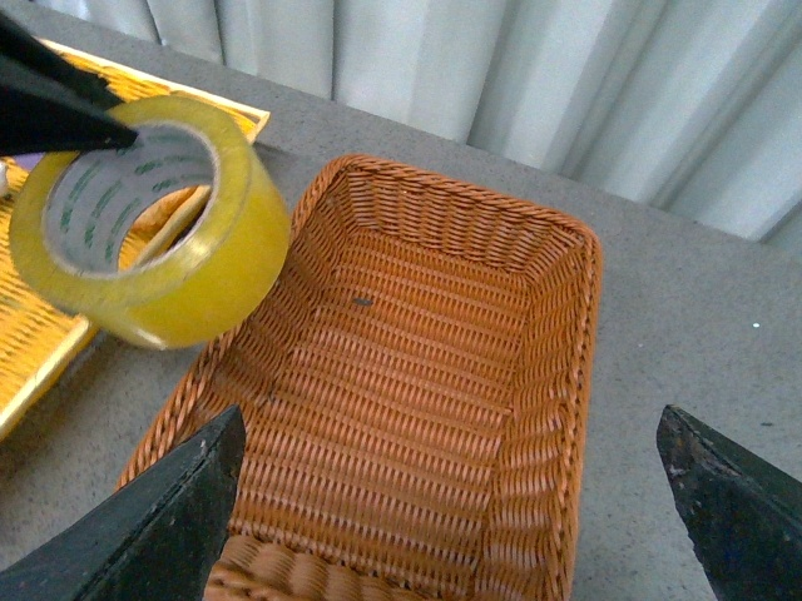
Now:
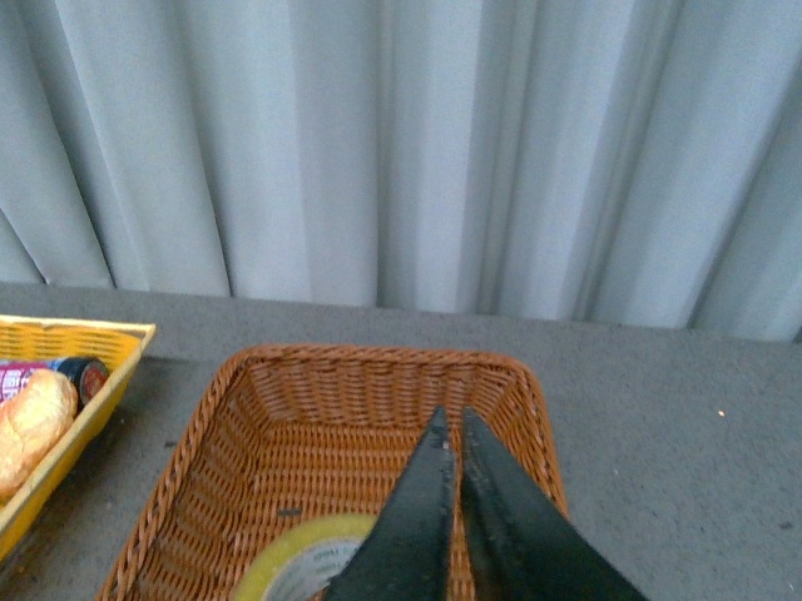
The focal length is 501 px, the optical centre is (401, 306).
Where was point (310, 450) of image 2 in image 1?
[386, 257]
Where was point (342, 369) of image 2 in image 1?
[429, 195]
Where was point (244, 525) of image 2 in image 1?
[325, 301]
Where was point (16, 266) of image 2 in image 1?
[137, 20]
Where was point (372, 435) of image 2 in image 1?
[441, 259]
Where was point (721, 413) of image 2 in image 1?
[755, 325]
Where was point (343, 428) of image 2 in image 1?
[417, 247]
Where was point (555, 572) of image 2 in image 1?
on the gripper
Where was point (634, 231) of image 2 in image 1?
[751, 130]
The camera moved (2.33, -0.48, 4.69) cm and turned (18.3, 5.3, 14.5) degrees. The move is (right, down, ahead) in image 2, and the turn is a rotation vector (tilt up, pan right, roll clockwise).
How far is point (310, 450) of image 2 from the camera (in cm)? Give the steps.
In image 1: (386, 257)
Lens distortion: small
Without the rotation = (386, 257) rotated by (-18.3, -5.3, -14.5) degrees = (347, 429)
Disparity in x = 347 - 310 = 37 px
Pixels from centre = 347 - 401 = -54 px
Depth = (focal length × move right - pixels from centre × move ahead) / disparity = (501 × 2.33 - (-54) × 4.69) / 37 = (1167.33 - (-253.26)) / 37 = 1420.59 / 37 = 38.4 cm
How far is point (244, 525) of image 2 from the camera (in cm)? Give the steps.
In image 1: (325, 301)
Lens distortion: small
Without the rotation = (325, 301) rotated by (-18.3, -5.3, -14.5) degrees = (294, 494)
Disparity in x = 294 - 244 = 50 px
Pixels from centre = 294 - 401 = -107 px
Depth = (focal length × move right - pixels from centre × move ahead) / disparity = (501 × 2.33 - (-107) × 4.69) / 50 = (1167.33 - (-501.83)) / 50 = 1669.16 / 50 = 33.4 cm
